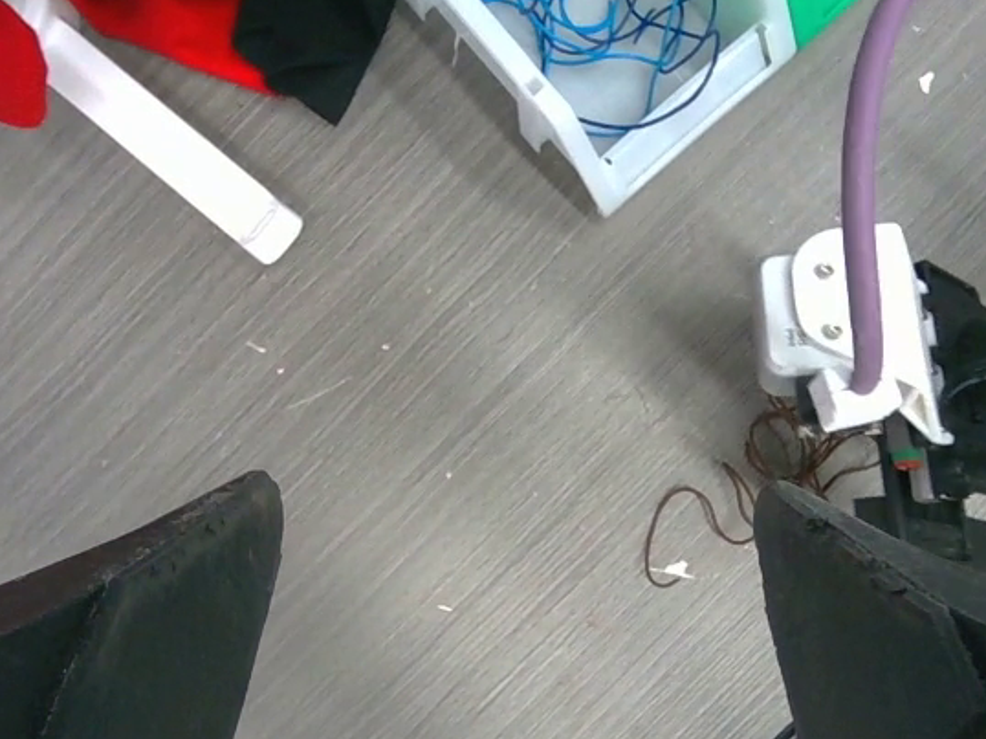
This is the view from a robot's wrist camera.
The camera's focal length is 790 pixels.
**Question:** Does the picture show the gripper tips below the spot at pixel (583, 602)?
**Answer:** no

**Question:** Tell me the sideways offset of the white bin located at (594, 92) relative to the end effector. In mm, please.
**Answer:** 37 to the right

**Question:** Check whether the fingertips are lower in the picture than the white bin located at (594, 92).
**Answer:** yes

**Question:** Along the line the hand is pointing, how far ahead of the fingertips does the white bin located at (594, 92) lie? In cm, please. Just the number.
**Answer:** 29.2

